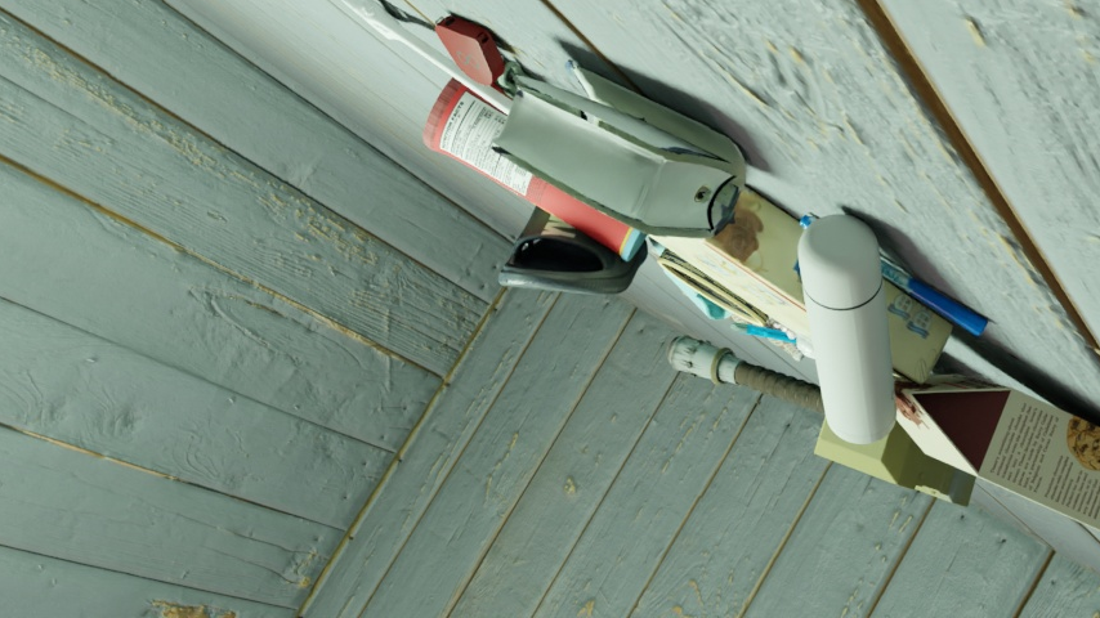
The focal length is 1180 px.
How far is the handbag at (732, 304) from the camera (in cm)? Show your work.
Edges: (652, 250), (808, 354)
Real span across the line of sight: about 21.2 cm
Span in pixels = sqrt((808 - 652)^2 + (354 - 250)^2) = 187 px
Distance = focal length * real span / span in pixels = 1180 * 21.2 / 187 = 133.8 cm
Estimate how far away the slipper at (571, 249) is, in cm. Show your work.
Edges: (514, 245), (631, 283)
Real span across the line of sight: about 11.8 cm
Span in pixels = sqrt((631 - 514)^2 + (283 - 245)^2) = 123 px
Distance = focal length * real span / span in pixels = 1180 * 11.8 / 123 = 113.2 cm
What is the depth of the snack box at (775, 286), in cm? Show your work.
Edges: (656, 239), (950, 334)
Real span across the line of sight: about 24.7 cm
Span in pixels = sqrt((950 - 656)^2 + (334 - 239)^2) = 309 px
Distance = focal length * real span / span in pixels = 1180 * 24.7 / 309 = 94.3 cm
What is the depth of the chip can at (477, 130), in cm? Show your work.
Edges: (433, 106), (637, 255)
Real span across the line of sight: about 22.6 cm
Span in pixels = sqrt((637 - 433)^2 + (255 - 106)^2) = 253 px
Distance = focal length * real span / span in pixels = 1180 * 22.6 / 253 = 105.4 cm
